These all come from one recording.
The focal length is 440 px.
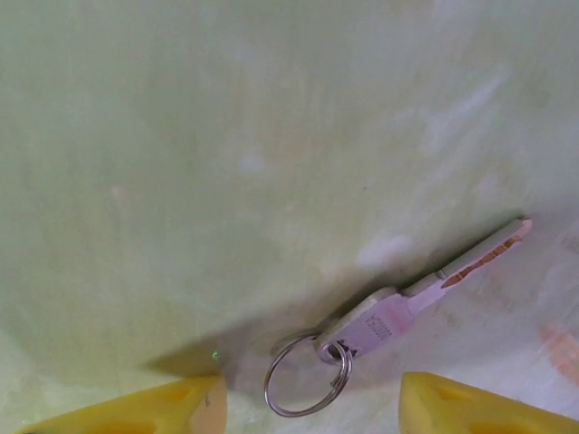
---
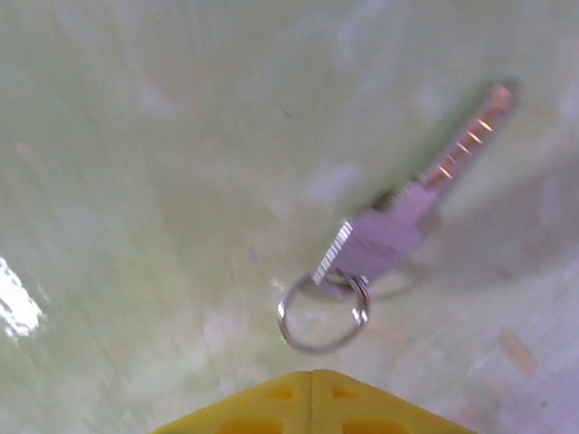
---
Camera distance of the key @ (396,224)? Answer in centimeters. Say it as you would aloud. nine centimetres
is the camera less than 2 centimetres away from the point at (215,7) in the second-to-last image no
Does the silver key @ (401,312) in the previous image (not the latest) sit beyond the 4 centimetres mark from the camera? yes
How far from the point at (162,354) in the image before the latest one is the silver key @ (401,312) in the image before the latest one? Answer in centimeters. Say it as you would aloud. five centimetres
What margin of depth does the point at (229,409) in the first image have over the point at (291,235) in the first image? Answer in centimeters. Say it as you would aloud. three centimetres
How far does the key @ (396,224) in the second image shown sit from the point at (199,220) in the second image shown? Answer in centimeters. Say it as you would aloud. four centimetres
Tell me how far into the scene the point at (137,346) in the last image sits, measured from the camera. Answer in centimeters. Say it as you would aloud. nine centimetres
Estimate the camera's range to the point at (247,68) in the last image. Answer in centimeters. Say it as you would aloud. six centimetres
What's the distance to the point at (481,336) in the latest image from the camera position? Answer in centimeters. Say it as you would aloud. fifteen centimetres
